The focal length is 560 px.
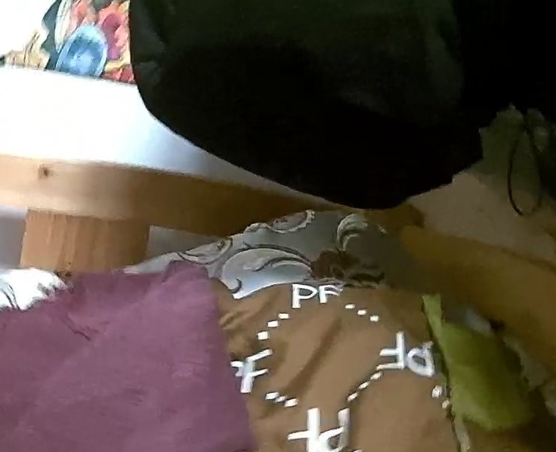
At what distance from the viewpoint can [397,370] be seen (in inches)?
11.55

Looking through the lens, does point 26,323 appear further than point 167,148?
No

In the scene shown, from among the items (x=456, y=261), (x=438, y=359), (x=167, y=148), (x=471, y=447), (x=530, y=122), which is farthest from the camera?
(x=167, y=148)

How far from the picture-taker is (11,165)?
0.48 m

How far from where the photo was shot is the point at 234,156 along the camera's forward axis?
1.177 ft

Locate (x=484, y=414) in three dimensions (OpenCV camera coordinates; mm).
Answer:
(127, 104, 308)

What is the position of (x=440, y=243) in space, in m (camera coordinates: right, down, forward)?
(0.153, 0.012, 0.519)

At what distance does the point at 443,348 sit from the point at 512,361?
3.03 inches

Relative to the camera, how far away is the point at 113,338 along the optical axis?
31.1cm

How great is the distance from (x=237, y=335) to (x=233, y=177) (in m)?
0.31

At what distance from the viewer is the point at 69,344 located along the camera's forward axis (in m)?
0.31

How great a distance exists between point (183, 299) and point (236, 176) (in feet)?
0.94

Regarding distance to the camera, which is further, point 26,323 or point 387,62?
point 26,323

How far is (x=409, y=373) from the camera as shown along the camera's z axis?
293 millimetres

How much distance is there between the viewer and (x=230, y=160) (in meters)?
0.37

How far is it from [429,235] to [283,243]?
0.17 m

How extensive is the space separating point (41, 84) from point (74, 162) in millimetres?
116

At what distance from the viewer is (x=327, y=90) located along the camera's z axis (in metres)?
0.30

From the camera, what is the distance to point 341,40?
287mm

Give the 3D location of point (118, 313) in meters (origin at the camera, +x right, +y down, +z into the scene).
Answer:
(-0.103, 0.056, 0.352)

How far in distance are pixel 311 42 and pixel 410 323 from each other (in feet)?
0.55

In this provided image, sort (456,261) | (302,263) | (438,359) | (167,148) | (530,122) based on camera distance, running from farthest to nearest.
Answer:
(167,148) → (456,261) → (302,263) → (530,122) → (438,359)
